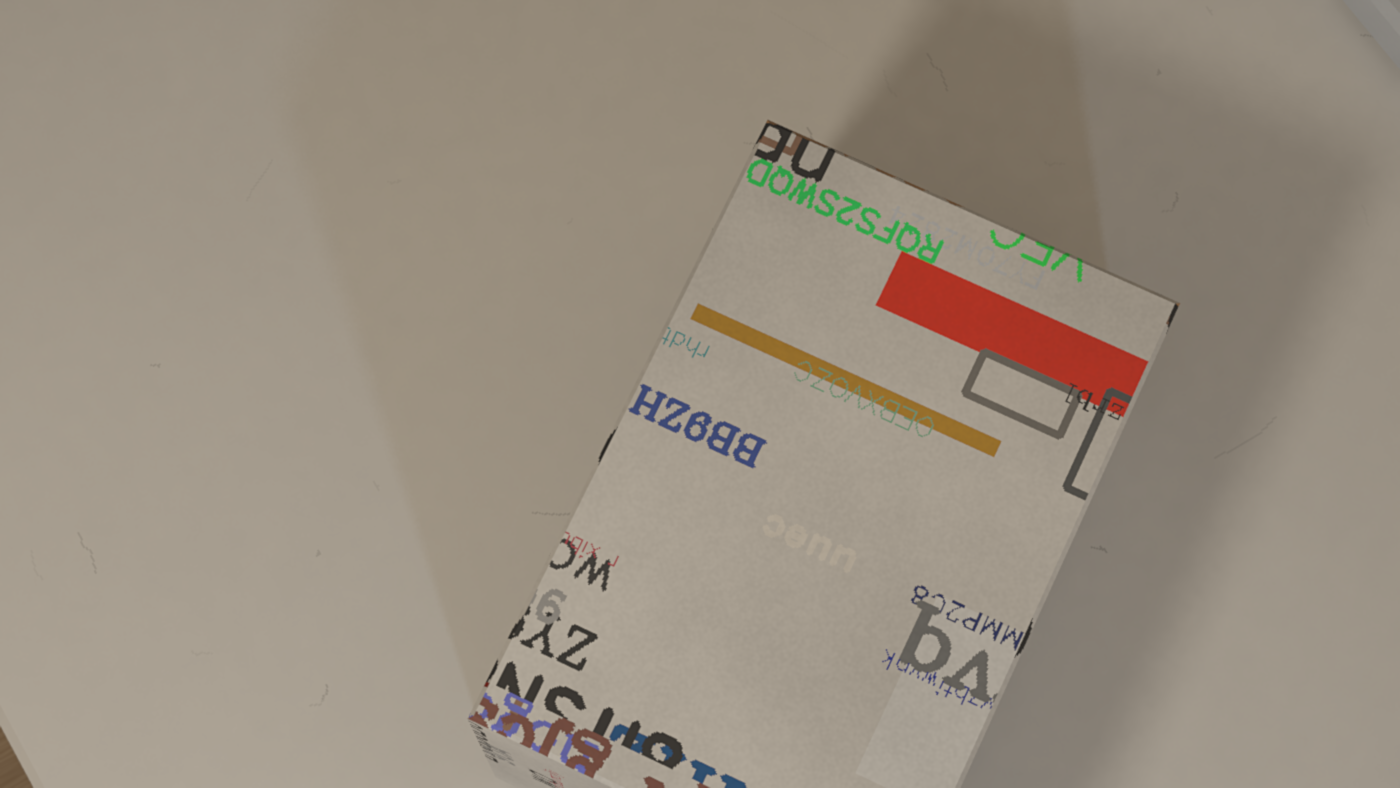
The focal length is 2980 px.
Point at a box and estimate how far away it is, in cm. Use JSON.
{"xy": [824, 497], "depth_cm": 49.1}
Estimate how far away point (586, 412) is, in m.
0.565
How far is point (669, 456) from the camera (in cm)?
49.3
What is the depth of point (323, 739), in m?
0.548
